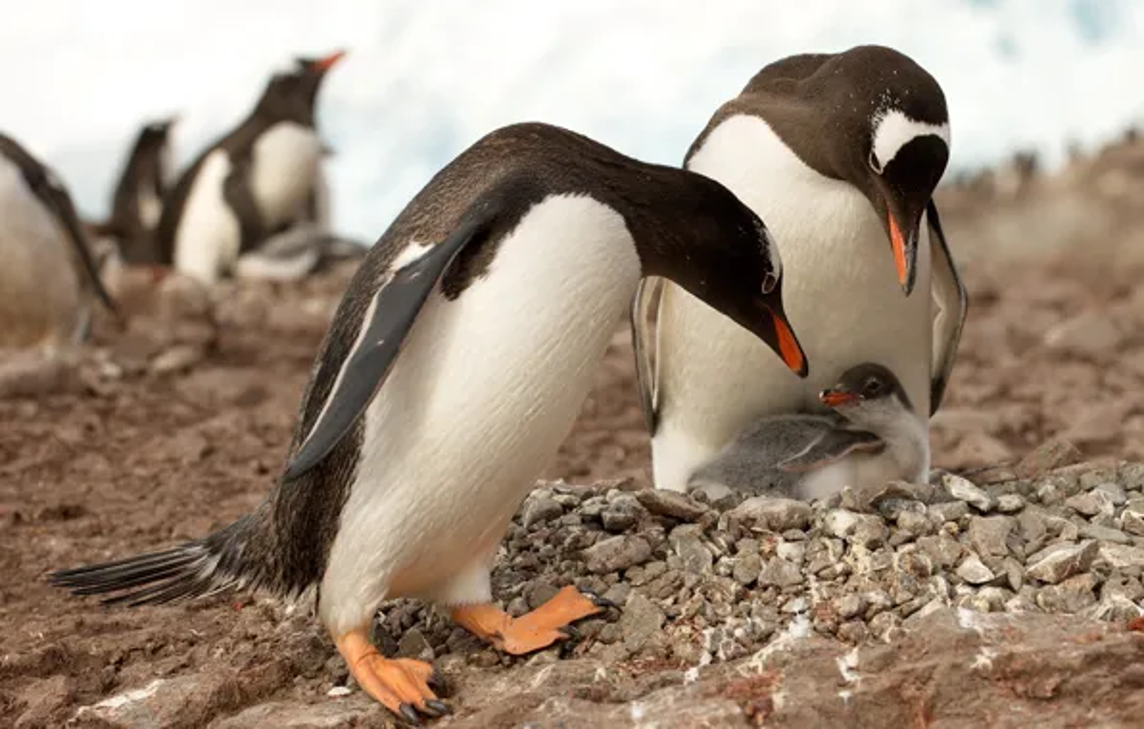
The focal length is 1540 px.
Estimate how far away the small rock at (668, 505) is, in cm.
361.3
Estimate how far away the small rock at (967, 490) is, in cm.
362.7
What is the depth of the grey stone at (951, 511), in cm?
350.8
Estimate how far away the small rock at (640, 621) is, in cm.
325.0
